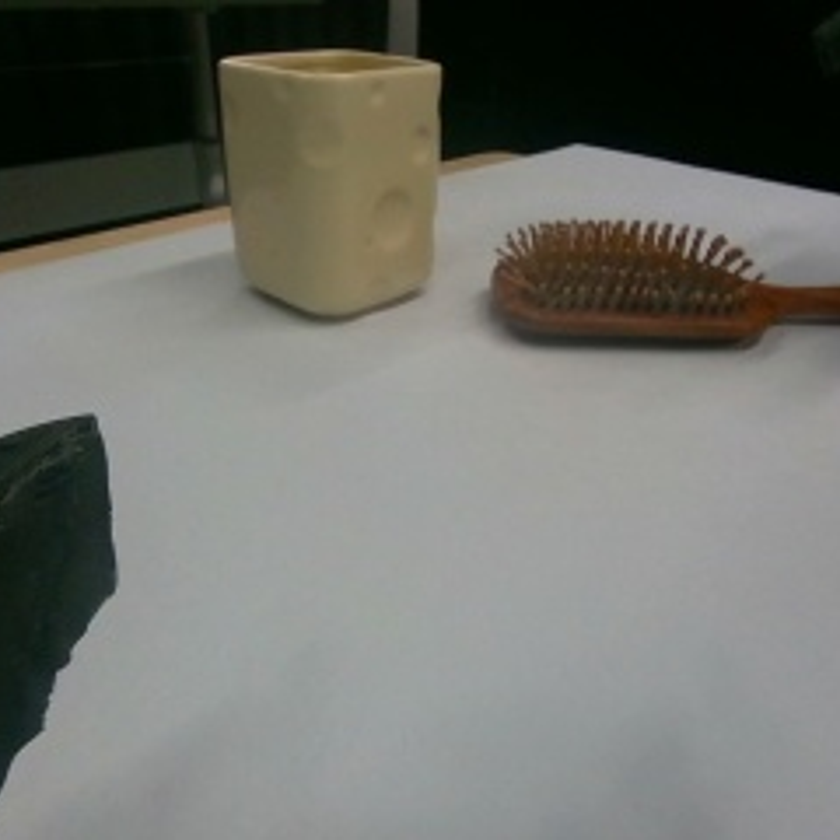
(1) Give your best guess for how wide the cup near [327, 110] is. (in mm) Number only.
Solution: 99
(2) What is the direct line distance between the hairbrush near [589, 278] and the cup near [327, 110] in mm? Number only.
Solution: 139
